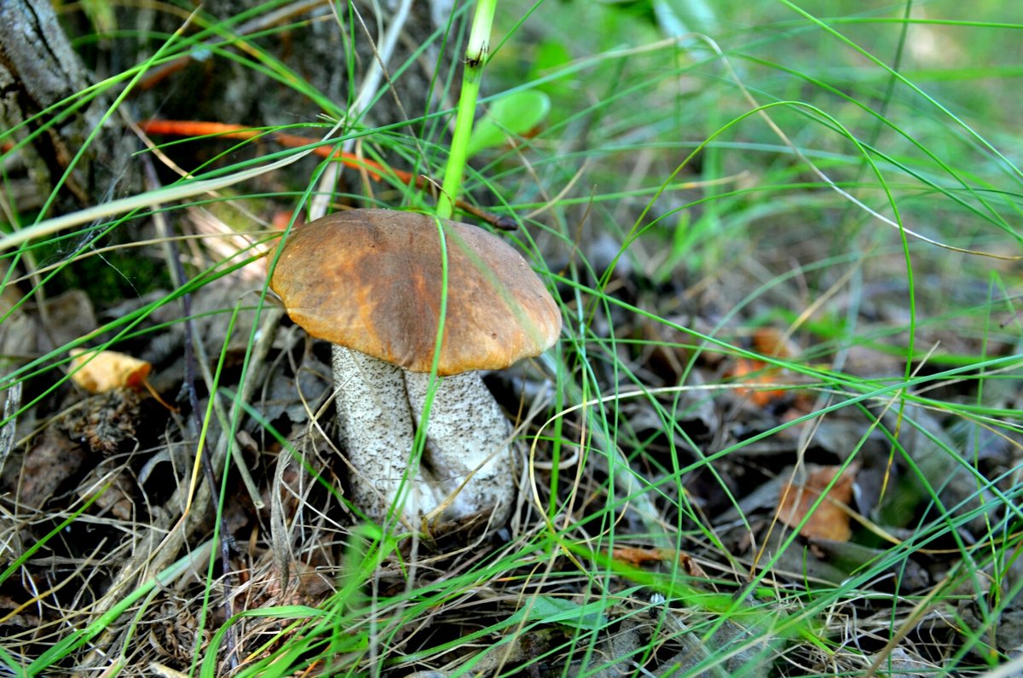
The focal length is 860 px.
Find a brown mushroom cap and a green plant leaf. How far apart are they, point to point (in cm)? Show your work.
Brown mushroom cap: at (403, 291), depth ~ 21.1 cm
Green plant leaf: at (508, 118), depth ~ 31.0 cm
Difference across the image ~ 7.2 cm
Depth difference = 31.0 - 21.1 = 9.9 cm
Total distance = sqrt(difference across the image**2 + depth difference**2) = sqrt(7.2**2 + 9.9**2) = 12.2 cm
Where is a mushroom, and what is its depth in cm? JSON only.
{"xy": [395, 353], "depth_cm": 20.6}
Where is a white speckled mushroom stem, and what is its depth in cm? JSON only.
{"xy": [378, 435], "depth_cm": 25.5}
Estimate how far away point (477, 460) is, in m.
0.264
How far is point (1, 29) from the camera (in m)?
0.252
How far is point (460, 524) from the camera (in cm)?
25.8
